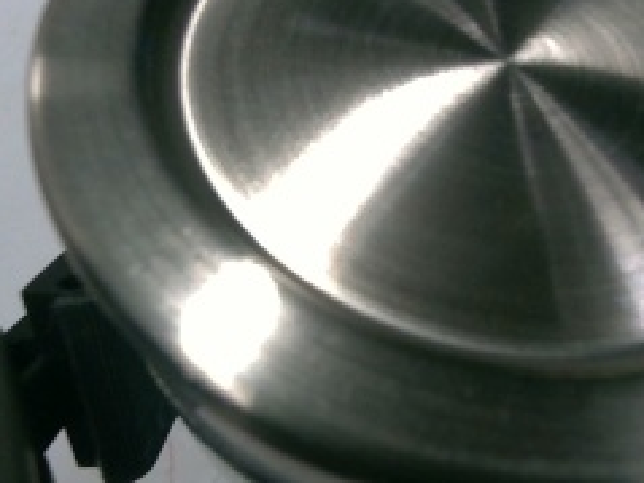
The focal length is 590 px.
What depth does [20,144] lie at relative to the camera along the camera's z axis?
1.064ft

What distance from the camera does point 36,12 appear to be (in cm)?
38.7

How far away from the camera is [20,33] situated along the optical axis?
14.80 inches

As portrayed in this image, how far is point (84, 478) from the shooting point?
22.5 cm

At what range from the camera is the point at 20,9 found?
0.390 metres
